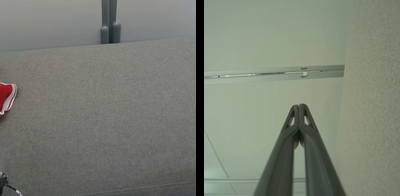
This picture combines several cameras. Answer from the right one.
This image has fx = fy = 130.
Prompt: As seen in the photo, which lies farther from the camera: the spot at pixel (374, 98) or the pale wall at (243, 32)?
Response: the pale wall at (243, 32)

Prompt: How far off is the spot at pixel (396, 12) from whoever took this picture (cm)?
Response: around 17.0 cm

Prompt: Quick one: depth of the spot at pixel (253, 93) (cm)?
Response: around 61.0 cm

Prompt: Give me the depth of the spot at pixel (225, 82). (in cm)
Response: around 58.6 cm

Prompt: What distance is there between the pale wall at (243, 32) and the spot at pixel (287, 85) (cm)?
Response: around 26.9 cm

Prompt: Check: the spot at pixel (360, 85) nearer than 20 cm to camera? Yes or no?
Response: no

